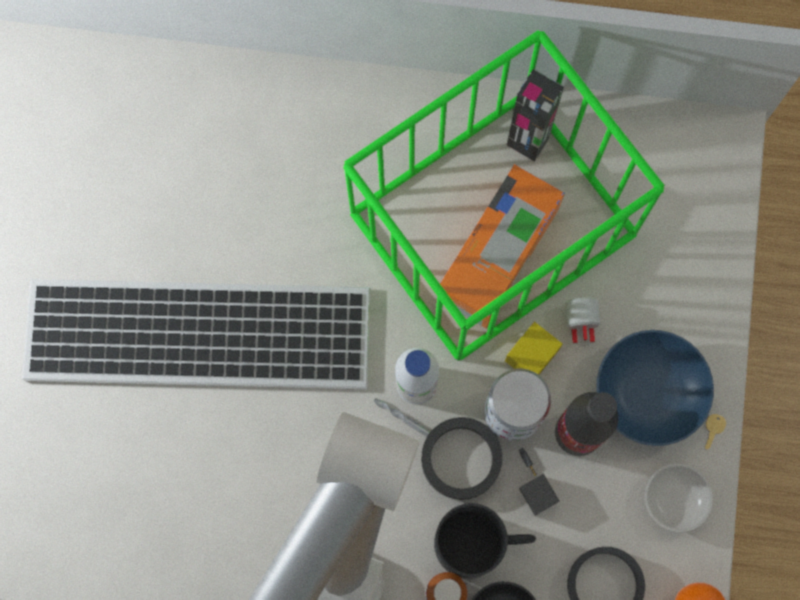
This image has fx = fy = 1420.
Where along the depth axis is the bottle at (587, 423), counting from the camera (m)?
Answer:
1.61
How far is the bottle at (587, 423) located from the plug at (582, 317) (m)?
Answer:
0.20
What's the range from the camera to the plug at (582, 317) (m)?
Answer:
1.77
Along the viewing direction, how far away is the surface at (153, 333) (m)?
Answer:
1.80
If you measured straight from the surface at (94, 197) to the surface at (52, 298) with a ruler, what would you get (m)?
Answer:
0.15
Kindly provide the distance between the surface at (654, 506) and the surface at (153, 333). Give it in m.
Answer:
0.66
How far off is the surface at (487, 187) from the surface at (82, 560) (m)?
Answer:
0.69
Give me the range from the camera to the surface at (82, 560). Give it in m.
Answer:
1.75
